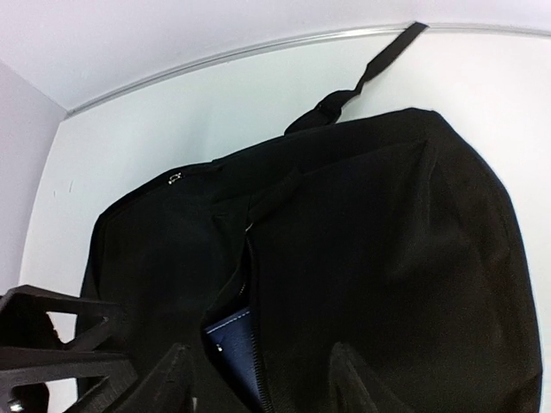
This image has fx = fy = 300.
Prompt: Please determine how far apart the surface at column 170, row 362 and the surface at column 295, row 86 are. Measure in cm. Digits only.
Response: 37.0

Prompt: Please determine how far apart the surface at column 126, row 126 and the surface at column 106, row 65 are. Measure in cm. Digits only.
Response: 16.0

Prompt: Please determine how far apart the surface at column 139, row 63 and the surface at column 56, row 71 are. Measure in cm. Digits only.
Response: 21.2

